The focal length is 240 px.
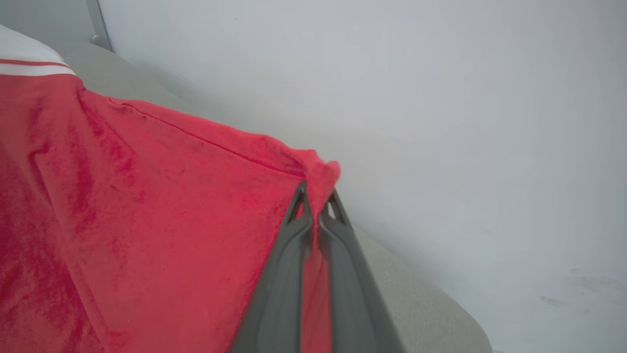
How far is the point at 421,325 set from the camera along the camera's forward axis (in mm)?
358

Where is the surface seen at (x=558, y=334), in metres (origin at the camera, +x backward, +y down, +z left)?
(-0.504, 0.364, -0.560)

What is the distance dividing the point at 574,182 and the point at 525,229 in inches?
4.64

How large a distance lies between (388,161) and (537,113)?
9.35 inches

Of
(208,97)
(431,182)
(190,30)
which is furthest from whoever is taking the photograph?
(208,97)

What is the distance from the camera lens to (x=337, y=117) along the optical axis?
0.490m

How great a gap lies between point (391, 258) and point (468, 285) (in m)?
0.298

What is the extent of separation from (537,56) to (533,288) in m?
0.466

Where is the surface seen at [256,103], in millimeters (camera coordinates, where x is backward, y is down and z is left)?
(-579, -170, 132)

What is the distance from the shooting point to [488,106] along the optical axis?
349mm

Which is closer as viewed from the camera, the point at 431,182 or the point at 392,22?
the point at 392,22

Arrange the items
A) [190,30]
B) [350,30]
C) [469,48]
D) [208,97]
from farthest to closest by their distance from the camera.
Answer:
[208,97] > [190,30] > [350,30] > [469,48]

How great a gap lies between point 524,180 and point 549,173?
34 millimetres

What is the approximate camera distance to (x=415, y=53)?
359 millimetres

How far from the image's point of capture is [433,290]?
0.411 metres

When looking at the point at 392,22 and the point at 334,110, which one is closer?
the point at 392,22

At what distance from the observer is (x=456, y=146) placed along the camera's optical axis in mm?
405

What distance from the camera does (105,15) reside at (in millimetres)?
705

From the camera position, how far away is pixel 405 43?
0.359 meters

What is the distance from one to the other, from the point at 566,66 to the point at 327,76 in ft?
1.108

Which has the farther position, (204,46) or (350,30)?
(204,46)

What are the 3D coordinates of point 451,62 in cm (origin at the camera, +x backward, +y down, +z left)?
(-34.2, -16.3, -20.2)

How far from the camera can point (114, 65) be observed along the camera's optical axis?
1.702ft
